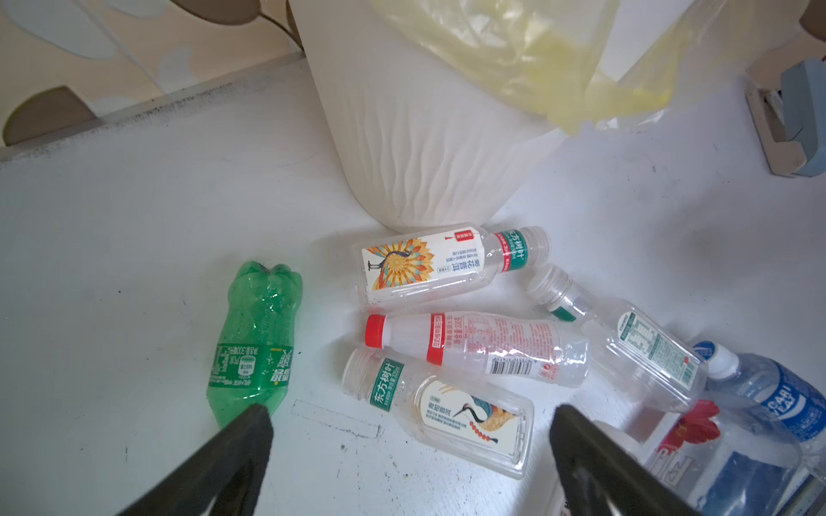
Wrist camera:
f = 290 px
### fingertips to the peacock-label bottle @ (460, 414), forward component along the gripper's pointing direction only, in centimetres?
9.0 cm

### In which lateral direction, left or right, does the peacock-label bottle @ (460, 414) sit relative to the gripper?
right

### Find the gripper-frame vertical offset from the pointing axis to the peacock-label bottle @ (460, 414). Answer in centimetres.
11.8 cm down

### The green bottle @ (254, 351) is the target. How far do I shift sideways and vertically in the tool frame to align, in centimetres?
12.5 cm left, 7.9 cm down

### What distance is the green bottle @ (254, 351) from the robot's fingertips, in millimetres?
188 mm

